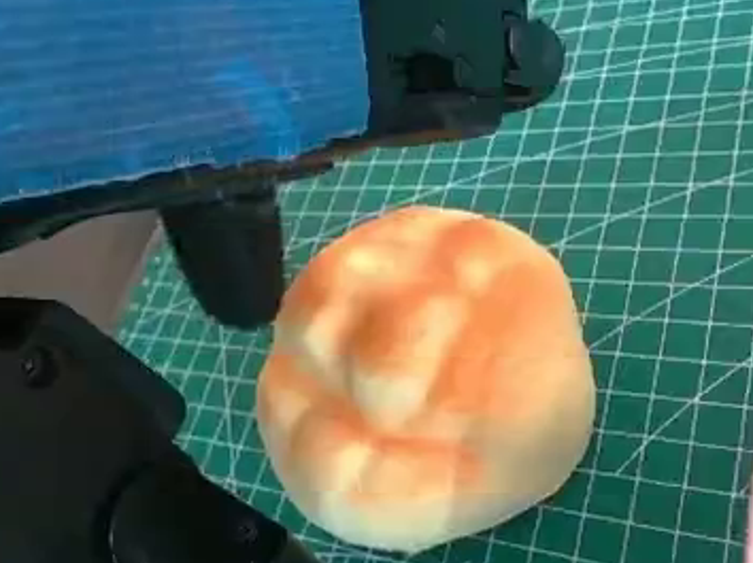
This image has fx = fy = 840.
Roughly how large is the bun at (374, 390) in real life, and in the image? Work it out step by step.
Real size ≈ 7.4 cm
Edge pixels: (259, 429), (582, 321)
Size in pixels = √((582 − 259)² + (429 − 321)²) = 341 px
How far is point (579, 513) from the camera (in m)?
0.18
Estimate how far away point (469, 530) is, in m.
0.17
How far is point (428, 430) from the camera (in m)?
0.16
